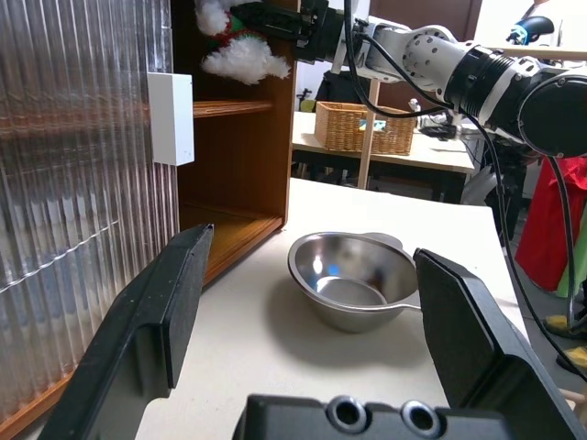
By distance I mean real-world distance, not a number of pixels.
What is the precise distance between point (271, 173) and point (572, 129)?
1.010 ft

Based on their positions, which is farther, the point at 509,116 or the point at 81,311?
the point at 509,116

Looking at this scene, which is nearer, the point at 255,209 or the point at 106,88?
the point at 106,88

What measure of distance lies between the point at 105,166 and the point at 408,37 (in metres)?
0.29

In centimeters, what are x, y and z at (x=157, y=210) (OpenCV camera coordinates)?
(-9.4, -0.7, 25.0)

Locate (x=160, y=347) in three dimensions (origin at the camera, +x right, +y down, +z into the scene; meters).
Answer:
(-0.026, 0.024, 0.069)

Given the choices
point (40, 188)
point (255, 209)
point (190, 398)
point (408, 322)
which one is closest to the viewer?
point (40, 188)

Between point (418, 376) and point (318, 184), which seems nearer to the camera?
point (418, 376)

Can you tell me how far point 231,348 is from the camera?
0.923 feet

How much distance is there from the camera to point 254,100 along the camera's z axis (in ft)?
1.39

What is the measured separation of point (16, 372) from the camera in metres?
0.18

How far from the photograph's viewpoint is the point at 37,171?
171mm

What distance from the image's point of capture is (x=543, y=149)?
0.28 m

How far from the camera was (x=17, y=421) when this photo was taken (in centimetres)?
18.0

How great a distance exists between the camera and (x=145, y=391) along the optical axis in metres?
0.07

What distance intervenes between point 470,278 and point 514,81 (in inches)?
10.57

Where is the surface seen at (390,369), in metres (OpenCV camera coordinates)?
(0.072, 0.111, 0.269)

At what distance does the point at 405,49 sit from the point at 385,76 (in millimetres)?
33

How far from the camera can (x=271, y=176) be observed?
46.6cm

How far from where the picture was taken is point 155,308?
6.9 cm

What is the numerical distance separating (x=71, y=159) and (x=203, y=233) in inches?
5.12

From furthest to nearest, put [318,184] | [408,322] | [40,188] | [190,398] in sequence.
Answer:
[318,184] → [408,322] → [190,398] → [40,188]

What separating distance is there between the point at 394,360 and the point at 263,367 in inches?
3.97
